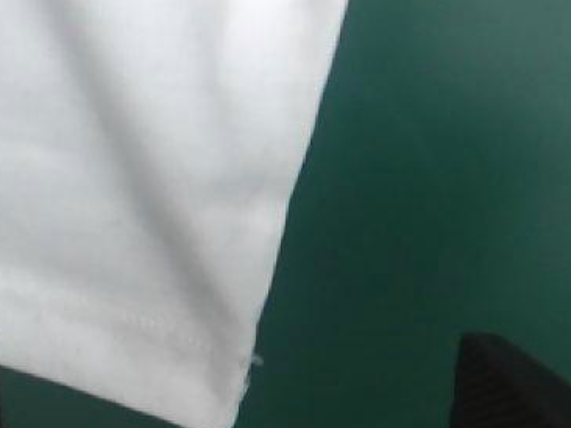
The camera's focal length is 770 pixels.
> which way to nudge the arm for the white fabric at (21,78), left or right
left
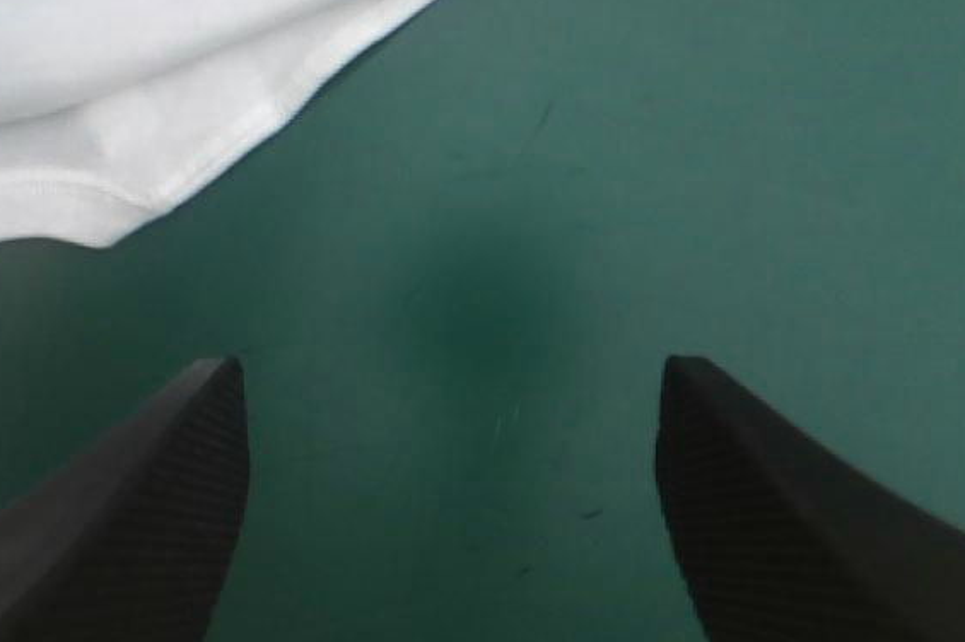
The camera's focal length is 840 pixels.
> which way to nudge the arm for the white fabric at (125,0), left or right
left
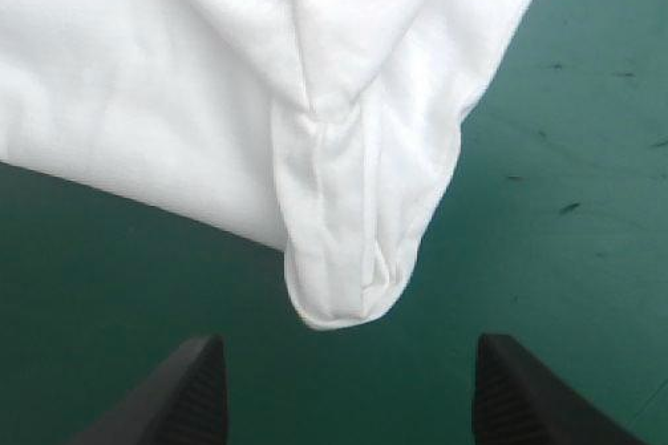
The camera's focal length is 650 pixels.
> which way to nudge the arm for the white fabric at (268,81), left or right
left
